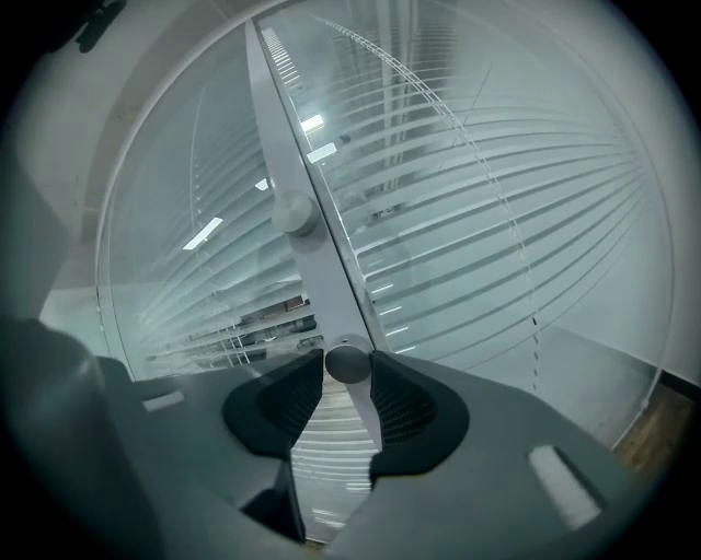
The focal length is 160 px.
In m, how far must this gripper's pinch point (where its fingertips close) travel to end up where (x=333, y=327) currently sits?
0.021

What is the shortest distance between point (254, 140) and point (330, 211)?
0.146 m

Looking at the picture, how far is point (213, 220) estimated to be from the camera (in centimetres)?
17.0

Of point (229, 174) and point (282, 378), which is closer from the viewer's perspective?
point (282, 378)

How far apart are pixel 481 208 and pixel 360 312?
139 millimetres

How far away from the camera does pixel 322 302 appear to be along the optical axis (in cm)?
12.3

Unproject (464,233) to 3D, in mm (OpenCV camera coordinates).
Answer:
(97, -37, 123)

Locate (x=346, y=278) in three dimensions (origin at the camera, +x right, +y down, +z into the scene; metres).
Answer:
(-0.003, 0.001, 0.123)

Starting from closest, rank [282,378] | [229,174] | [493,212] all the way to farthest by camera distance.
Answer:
1. [282,378]
2. [493,212]
3. [229,174]

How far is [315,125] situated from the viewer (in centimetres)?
13.6

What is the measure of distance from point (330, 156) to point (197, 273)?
0.234m

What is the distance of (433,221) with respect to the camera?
5.06 inches

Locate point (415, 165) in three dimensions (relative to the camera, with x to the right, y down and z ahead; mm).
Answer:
(58, -100, 127)

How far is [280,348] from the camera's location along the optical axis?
0.170 m

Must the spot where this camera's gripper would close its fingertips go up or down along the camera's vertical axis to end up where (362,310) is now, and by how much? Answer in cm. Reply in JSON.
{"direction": "up", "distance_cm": 2.7}

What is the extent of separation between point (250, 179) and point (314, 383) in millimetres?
207

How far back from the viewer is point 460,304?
0.414 ft

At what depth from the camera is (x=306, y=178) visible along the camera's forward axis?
0.414 feet

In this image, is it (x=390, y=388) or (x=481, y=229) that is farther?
(x=481, y=229)

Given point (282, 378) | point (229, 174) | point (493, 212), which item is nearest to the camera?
point (282, 378)

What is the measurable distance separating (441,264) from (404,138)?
0.123m

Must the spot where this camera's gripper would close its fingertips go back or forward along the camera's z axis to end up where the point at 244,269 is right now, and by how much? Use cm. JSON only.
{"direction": "forward", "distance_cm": 6.2}

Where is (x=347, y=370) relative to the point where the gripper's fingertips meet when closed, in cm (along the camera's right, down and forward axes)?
(0.5, 1.3, 0.0)

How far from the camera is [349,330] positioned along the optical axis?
12.2cm

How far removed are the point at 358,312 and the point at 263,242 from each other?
12.1cm

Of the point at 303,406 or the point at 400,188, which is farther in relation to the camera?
the point at 400,188

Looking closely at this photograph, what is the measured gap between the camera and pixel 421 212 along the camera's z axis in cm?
13.0
